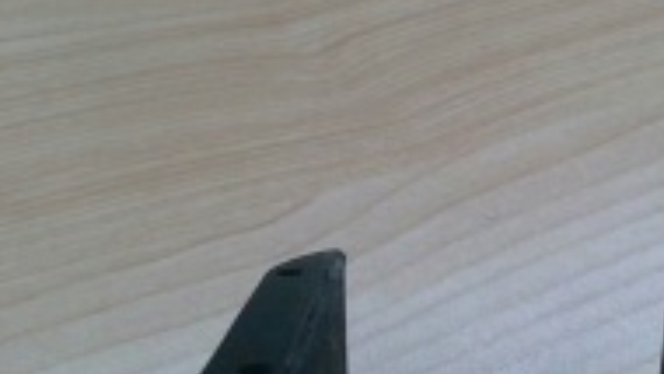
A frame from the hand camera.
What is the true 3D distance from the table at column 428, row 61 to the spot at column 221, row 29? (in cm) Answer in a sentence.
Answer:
Between the table at column 428, row 61 and the spot at column 221, row 29, the distance is 5.7 cm.
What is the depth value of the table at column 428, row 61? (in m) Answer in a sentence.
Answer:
From the lens, the table at column 428, row 61 is about 0.208 m away.
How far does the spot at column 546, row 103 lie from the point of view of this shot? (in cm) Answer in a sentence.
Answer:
The spot at column 546, row 103 lies at roughly 19.5 cm from the camera.
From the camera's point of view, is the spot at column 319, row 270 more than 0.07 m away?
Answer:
yes
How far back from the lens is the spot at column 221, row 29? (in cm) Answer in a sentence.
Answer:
The distance from the camera to the spot at column 221, row 29 is 22.0 cm.
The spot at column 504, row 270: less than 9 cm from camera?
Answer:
no
